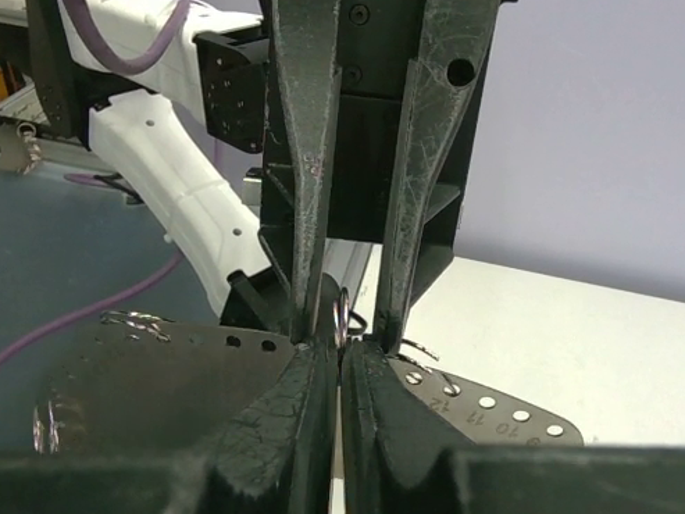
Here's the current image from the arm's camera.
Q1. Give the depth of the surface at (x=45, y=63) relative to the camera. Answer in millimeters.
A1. 467

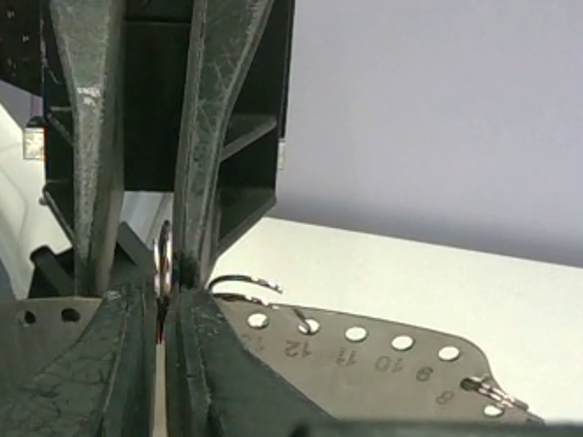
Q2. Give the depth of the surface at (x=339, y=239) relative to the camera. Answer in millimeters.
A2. 733

